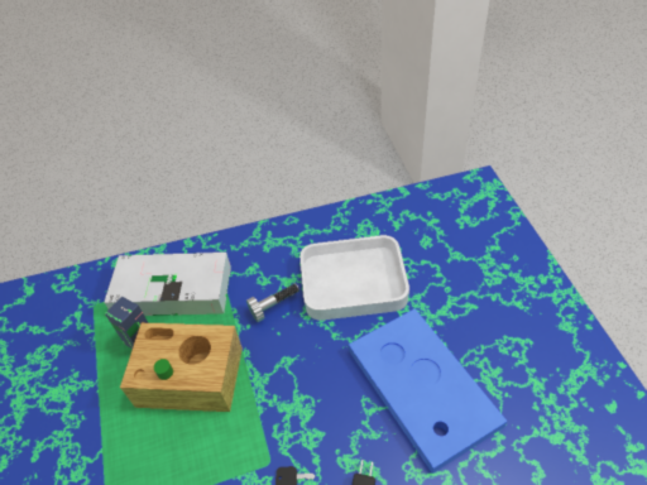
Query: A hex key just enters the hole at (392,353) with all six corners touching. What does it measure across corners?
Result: Around 3.5 cm.
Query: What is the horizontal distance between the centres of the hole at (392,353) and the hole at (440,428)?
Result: Around 12.4 cm.
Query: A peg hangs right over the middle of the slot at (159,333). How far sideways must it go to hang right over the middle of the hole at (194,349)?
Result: Around 6.2 cm.
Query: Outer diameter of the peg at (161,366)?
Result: Around 2.2 cm.
